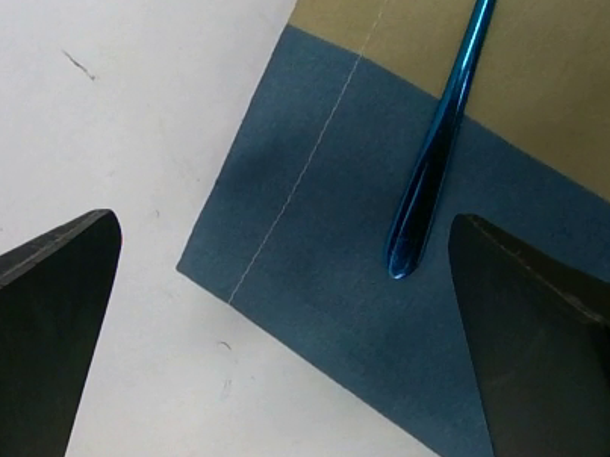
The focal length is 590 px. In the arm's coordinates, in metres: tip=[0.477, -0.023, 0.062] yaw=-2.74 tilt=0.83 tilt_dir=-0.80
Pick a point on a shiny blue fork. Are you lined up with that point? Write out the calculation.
Shiny blue fork: pixel (471, 58)
Spot straight below the gripper: (332, 199)
Gap right in the picture ≈ 0.041 m
Gap up in the picture ≈ 0.042 m
Picture right, in the arm's axes = (cos(yaw), sin(yaw)) = (cos(-2.74), sin(-2.74)) = (-0.920, -0.391)
Picture up, in the arm's axes = (-sin(yaw), cos(yaw)) = (0.391, -0.920)
Move = gap right · picture right + gap up · picture up = 0.041 · (-0.920, -0.391) + 0.042 · (0.391, -0.920) = (-0.021, -0.055) m
Goal = tip + move = (0.477, -0.023) + (-0.021, -0.055) = (0.456, -0.078) m
Distance to move = √((-0.021)² + (-0.055)²) = 0.059 m
Lined up (within 0.02 m)? 0.059 ≥ 0.02, so no
